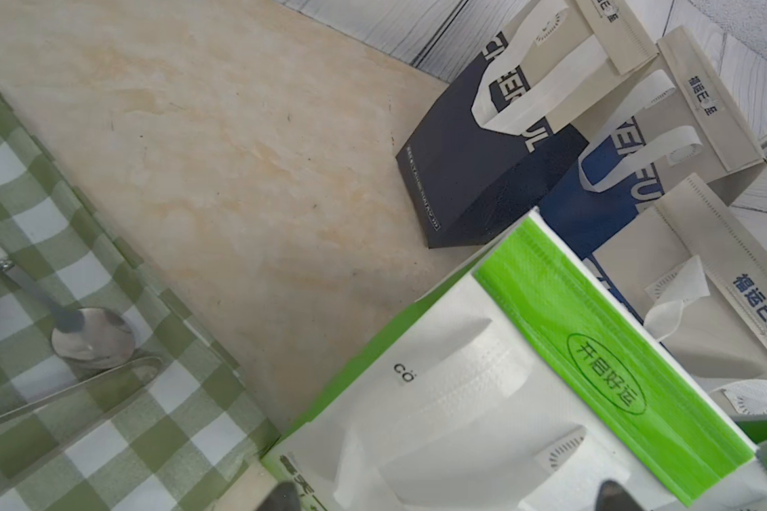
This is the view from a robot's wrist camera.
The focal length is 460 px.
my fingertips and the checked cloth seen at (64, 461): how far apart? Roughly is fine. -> ~26cm
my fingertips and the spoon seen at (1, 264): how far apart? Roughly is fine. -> ~32cm
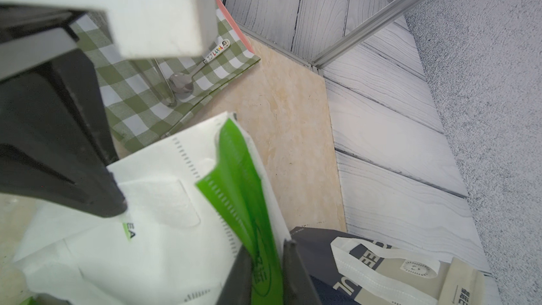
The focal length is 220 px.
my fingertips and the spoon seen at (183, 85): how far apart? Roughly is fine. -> ~31cm
